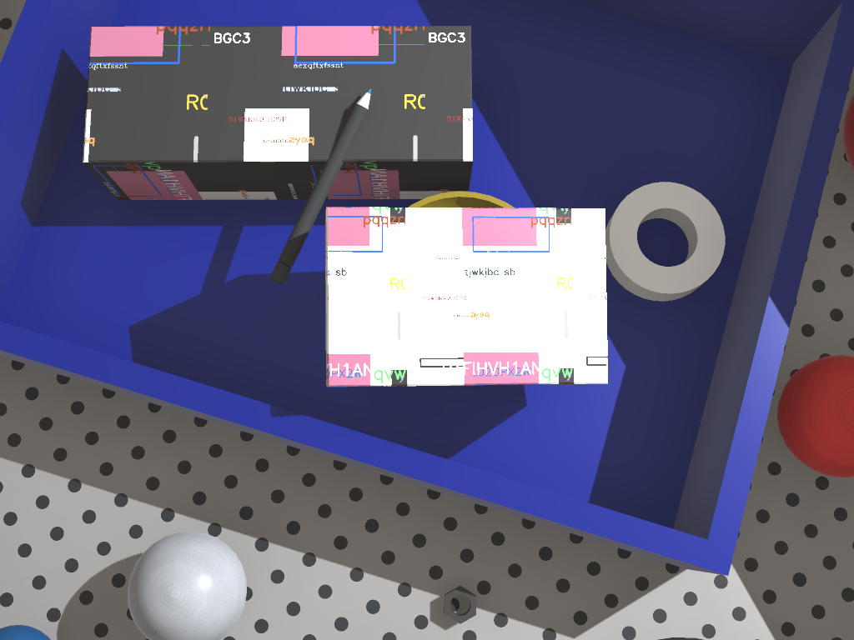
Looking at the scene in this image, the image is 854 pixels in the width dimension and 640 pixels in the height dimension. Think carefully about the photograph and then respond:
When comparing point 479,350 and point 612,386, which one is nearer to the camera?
point 479,350

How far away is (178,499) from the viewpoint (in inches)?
21.94

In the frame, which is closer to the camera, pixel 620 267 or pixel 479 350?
pixel 479 350

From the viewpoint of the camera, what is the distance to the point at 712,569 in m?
0.479

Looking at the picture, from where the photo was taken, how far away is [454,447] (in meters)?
0.560

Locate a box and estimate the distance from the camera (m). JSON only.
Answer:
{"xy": [278, 111], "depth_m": 0.528}

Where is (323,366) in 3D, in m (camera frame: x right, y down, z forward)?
(-0.055, 0.025, 0.568)

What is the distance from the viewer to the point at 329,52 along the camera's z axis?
0.534 metres

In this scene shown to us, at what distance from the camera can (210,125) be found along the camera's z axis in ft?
1.728

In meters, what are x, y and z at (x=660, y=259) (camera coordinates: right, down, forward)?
(0.127, -0.033, 0.580)

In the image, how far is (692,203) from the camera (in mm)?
567

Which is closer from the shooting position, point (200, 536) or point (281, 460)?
point (200, 536)

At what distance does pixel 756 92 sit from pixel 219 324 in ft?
1.061

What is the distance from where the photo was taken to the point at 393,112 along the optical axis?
529 mm

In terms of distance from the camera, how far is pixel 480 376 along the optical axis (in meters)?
0.472

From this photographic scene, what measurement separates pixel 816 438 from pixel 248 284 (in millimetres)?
301

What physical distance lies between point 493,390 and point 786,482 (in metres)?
0.161

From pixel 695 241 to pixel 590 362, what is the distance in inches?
5.07

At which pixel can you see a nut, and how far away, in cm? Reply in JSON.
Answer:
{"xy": [469, 612], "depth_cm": 53.9}
